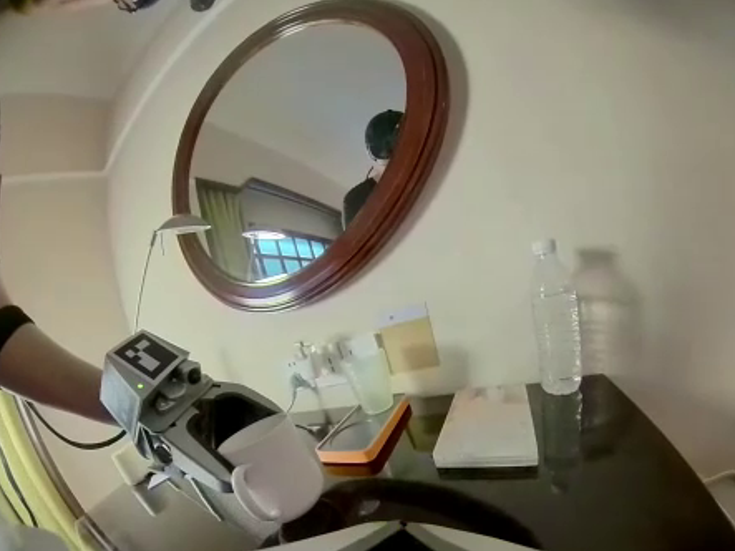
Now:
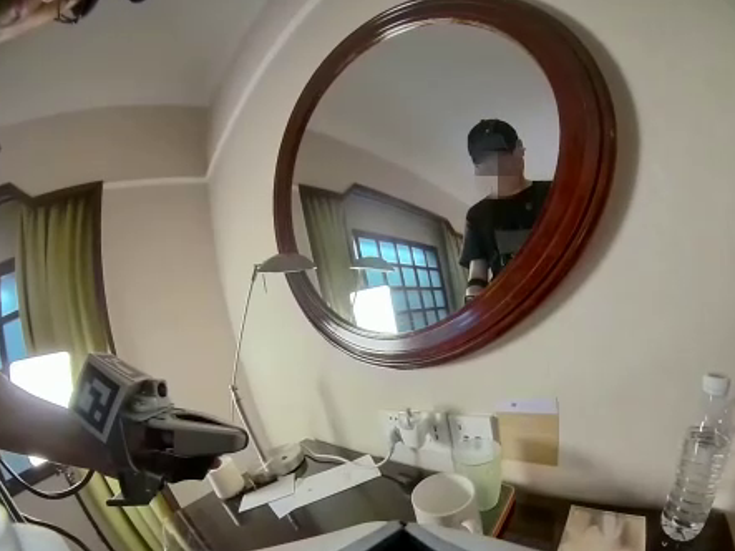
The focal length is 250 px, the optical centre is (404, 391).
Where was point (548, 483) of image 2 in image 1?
[436, 385]
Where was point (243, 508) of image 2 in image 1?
[151, 487]
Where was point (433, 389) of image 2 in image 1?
[321, 322]
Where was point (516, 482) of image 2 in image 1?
[409, 392]
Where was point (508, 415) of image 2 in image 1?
[389, 329]
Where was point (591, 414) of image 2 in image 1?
[455, 308]
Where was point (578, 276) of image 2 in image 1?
[425, 199]
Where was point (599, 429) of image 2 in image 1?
[465, 320]
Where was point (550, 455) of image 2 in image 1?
[431, 356]
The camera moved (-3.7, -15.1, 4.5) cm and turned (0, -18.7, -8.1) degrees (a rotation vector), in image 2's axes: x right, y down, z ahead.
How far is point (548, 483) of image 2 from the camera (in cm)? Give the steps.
In image 1: (436, 385)
Lens distortion: too large to triangulate
Estimated depth ≈ 38.5 cm
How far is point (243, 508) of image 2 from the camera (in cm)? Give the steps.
In image 1: (151, 487)
Lens distortion: too large to triangulate
Estimated depth ≈ 52.6 cm
